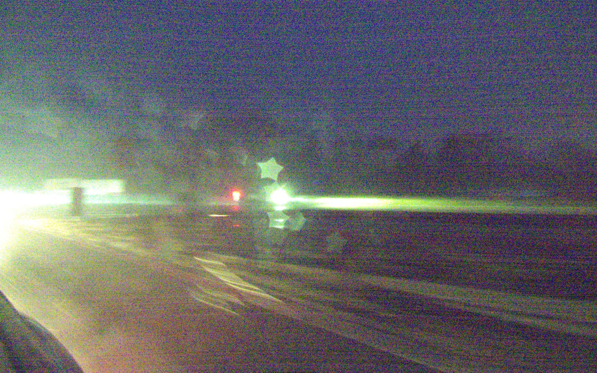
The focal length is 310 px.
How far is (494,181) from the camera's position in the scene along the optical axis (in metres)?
49.8

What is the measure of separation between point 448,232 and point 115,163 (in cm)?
1194

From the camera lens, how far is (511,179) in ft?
158

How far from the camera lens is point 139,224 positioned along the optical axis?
41.8ft

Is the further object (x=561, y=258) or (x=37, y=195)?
(x=37, y=195)

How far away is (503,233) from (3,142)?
11036 millimetres

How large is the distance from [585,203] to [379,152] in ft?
180

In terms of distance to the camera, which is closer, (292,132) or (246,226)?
(246,226)

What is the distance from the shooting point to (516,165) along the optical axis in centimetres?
4744

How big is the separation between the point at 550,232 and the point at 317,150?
6560 cm

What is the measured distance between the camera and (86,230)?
10.8m

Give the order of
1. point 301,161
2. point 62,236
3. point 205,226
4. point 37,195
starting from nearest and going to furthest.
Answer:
point 62,236
point 205,226
point 37,195
point 301,161

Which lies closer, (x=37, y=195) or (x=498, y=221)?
(x=498, y=221)

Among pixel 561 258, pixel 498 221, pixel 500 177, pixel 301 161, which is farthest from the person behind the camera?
pixel 301 161

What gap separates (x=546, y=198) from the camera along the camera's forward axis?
24.1 metres

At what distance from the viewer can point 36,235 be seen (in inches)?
403

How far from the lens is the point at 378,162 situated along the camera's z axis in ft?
252

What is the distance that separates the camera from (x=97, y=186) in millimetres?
56183

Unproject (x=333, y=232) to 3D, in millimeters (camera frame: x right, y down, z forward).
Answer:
(1320, 1514, 10224)

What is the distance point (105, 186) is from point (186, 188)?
23210 mm

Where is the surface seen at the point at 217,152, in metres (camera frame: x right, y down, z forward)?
(-16.72, -7.10, 68.16)

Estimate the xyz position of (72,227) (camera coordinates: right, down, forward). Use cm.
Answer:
(-826, 153, 1157)

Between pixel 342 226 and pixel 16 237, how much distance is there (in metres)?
11.0
